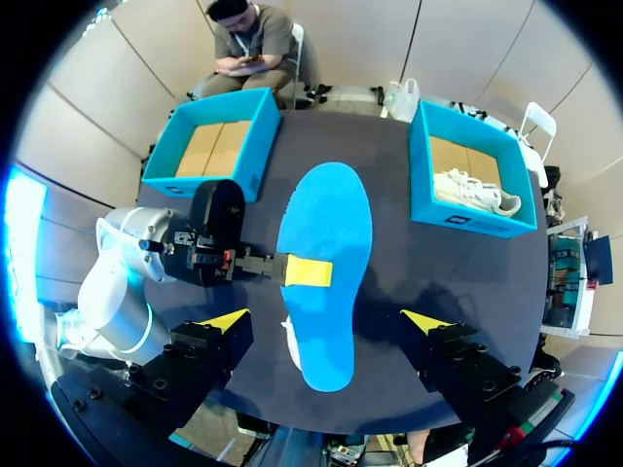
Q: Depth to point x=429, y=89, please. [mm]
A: 1293 mm
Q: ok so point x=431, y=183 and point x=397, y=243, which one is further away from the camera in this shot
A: point x=397, y=243
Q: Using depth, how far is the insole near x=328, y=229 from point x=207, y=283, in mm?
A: 127 mm
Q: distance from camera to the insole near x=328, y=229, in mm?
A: 190 mm
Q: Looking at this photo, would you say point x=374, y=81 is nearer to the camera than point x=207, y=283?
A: no
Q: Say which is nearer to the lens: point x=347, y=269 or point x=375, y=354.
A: point x=347, y=269
